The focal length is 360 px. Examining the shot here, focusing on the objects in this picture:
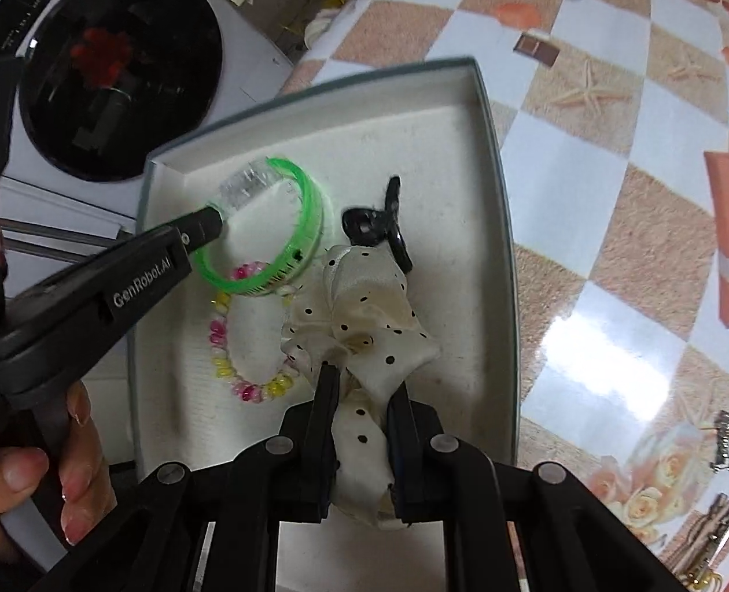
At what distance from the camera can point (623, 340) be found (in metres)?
0.127

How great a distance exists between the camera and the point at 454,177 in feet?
0.516

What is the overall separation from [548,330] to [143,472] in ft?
0.806

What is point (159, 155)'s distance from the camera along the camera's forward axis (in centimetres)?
19.5

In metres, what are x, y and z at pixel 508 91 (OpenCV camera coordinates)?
(0.077, -0.108, 0.155)

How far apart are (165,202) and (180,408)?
0.461 feet

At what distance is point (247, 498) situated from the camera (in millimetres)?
58

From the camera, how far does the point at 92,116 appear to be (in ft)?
1.611

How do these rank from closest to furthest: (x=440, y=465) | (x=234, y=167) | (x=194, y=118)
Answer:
(x=440, y=465), (x=234, y=167), (x=194, y=118)

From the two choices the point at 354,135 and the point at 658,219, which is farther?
the point at 354,135

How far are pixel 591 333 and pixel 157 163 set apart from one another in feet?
0.893

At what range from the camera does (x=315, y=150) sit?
18.5 cm

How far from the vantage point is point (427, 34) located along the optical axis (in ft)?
0.569

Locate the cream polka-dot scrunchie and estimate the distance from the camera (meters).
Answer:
(362, 310), 0.116 meters

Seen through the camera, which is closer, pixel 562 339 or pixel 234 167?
pixel 562 339

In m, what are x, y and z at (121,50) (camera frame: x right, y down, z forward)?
(-0.485, -0.488, 0.456)

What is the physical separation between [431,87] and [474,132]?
0.100 ft

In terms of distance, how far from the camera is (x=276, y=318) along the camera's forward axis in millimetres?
180
